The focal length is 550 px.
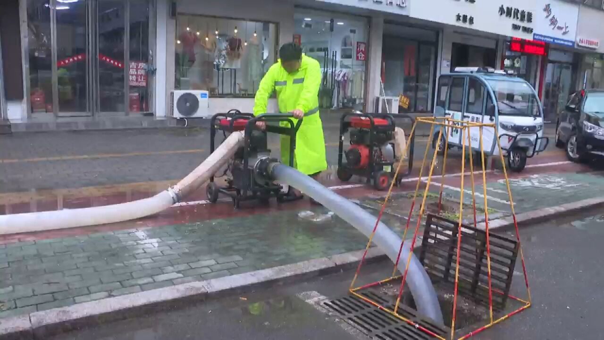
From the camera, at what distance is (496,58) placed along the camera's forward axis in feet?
82.1

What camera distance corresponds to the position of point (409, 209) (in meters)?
7.13

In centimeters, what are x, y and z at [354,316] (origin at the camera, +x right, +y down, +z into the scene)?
(39, 110, 411)

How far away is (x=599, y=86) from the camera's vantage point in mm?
31203

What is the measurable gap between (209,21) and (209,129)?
349 centimetres

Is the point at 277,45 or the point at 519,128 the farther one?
the point at 277,45

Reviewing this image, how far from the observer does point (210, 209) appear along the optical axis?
263 inches

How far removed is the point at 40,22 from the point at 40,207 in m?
8.37

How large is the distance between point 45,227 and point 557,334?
4668 millimetres

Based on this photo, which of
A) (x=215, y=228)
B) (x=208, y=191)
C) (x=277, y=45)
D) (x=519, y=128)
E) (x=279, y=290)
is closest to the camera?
(x=279, y=290)

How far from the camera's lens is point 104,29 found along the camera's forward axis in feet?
45.9

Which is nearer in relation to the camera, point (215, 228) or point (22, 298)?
point (22, 298)

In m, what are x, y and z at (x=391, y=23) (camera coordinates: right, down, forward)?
(3.33, -5.46, 20.41)

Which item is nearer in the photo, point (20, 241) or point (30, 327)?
point (30, 327)

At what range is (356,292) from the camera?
14.9 ft

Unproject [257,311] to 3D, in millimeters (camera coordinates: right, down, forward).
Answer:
(-339, 1078, 4160)

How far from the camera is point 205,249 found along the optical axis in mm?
5215

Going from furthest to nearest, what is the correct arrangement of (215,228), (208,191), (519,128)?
(519,128), (208,191), (215,228)

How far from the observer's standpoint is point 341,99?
19.3 meters

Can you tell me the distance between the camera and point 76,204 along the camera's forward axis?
6.63 meters

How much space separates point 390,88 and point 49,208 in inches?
658

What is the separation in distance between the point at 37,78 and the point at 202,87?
4539 millimetres

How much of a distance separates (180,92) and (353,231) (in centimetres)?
992
